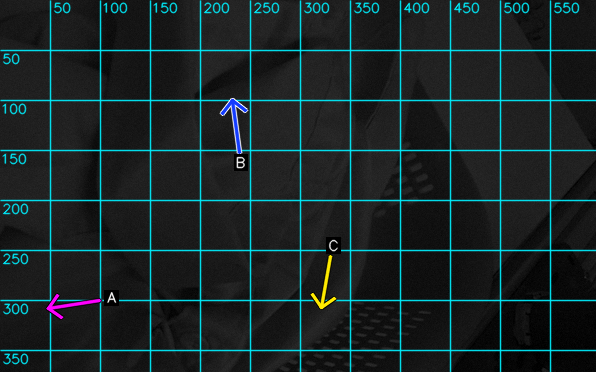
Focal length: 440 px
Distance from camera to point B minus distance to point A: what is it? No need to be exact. About 3 centimetres.
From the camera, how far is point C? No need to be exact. About 19 centimetres.
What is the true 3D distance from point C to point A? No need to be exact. About 11 centimetres.
